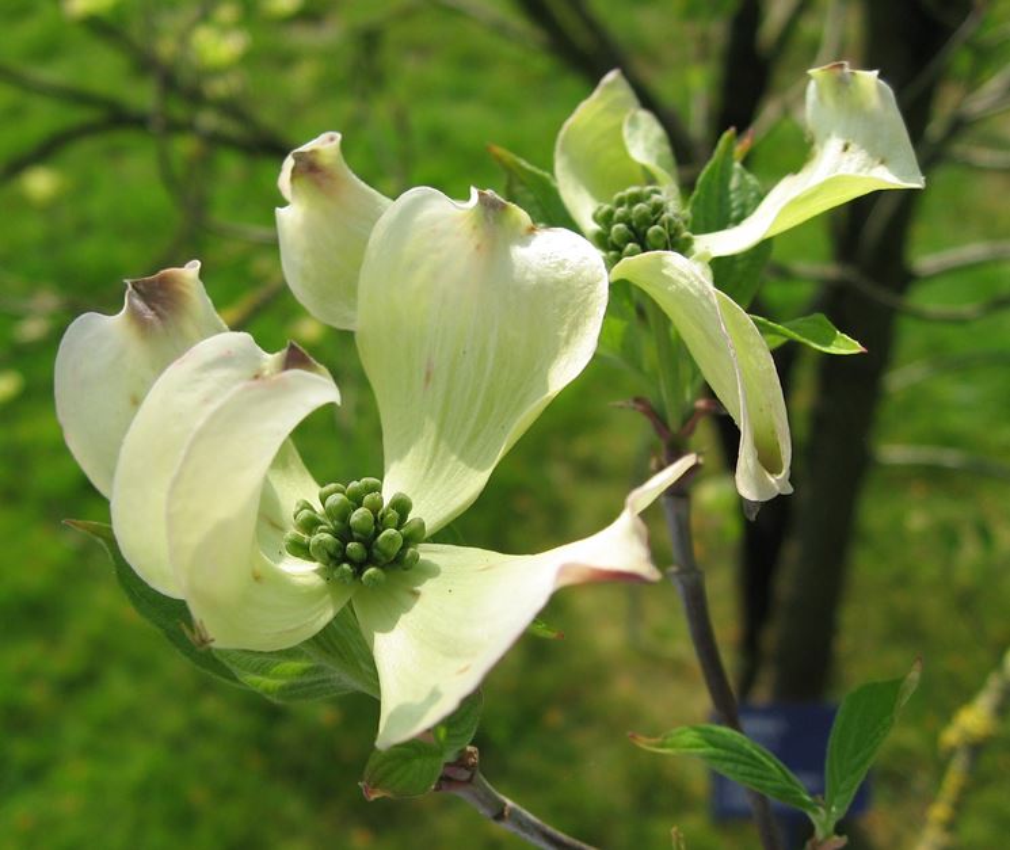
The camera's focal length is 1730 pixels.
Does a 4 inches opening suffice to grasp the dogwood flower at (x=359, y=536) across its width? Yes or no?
Yes
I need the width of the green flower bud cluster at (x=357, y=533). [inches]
0.7 inches
